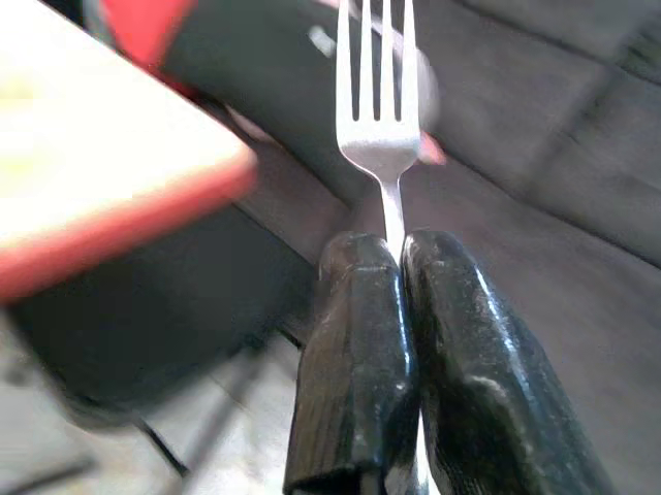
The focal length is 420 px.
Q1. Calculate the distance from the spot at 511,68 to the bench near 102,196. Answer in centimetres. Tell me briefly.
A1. They're about 94.3 cm apart.

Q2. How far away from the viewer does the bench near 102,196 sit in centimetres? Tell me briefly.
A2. 22.2 cm.

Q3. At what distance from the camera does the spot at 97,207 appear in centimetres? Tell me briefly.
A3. The spot at 97,207 sits about 21.5 cm away.

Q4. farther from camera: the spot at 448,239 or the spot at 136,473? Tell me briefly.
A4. The spot at 136,473 is more distant.

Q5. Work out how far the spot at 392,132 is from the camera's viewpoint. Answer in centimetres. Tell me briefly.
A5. 12.0 cm from the camera.

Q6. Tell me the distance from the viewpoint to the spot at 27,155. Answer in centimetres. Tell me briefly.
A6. 22.9 cm or so.

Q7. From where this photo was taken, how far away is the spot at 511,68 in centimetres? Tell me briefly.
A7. Close to 91.8 cm.

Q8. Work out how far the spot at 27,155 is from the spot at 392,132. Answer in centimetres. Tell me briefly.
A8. Best guess: 21.6 cm.

